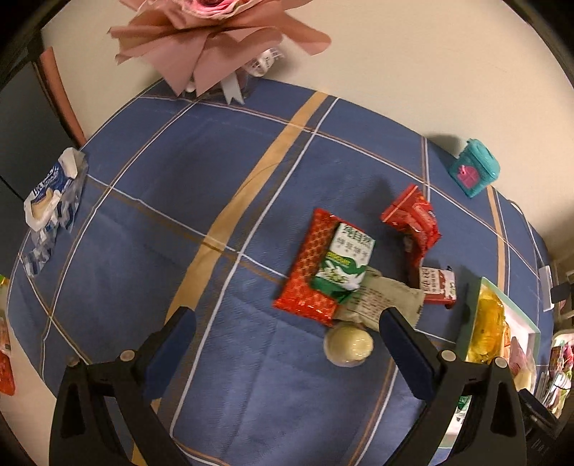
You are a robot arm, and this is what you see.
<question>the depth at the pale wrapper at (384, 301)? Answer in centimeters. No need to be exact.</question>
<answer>19</answer>
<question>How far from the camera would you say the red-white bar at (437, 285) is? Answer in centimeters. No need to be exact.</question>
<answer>21</answer>
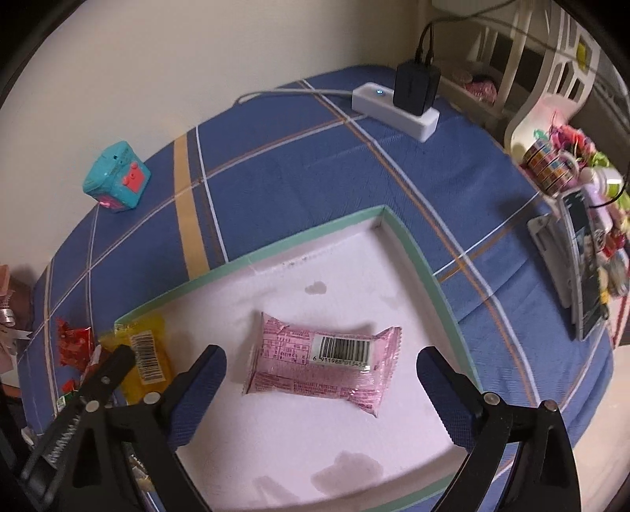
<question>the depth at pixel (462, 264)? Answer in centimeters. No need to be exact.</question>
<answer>20</answer>
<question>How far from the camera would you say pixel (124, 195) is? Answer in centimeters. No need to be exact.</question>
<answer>25</answer>
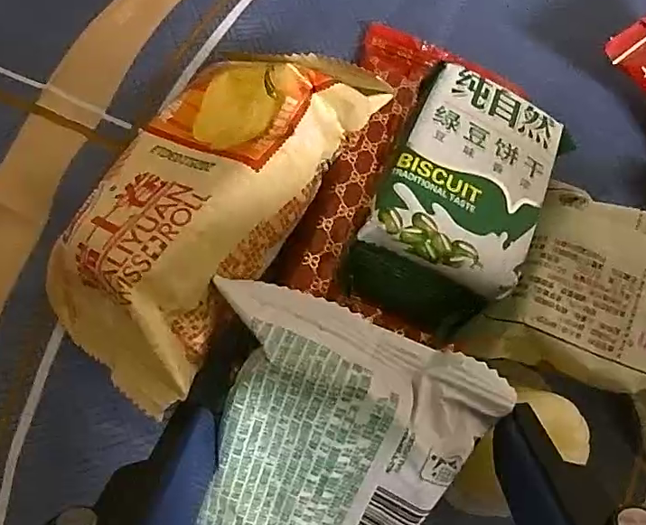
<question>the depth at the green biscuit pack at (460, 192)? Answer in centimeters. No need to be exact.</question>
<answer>13</answer>
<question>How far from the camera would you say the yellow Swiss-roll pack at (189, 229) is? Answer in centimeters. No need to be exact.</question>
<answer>12</answer>
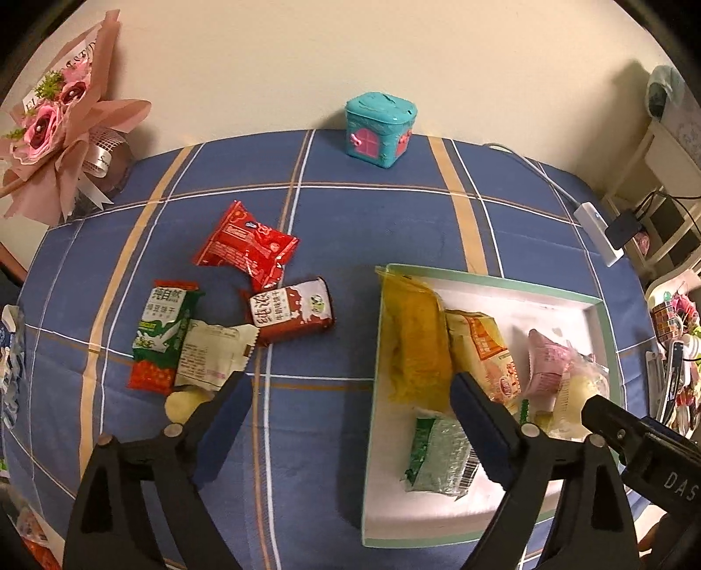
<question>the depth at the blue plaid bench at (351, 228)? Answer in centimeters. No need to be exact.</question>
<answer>28</answer>
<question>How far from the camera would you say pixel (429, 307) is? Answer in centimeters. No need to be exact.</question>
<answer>20</answer>
